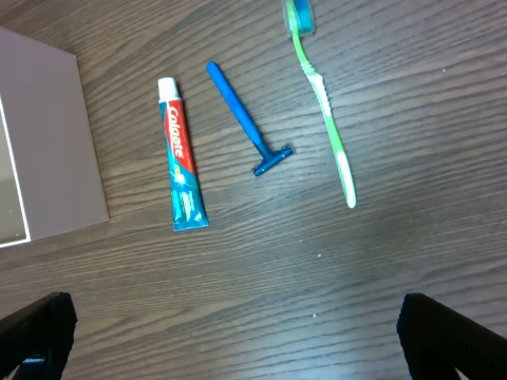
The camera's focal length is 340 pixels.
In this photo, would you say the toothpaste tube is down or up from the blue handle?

down

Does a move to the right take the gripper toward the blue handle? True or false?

false

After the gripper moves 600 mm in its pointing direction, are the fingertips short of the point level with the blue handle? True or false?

false

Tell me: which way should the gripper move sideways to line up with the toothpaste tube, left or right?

left

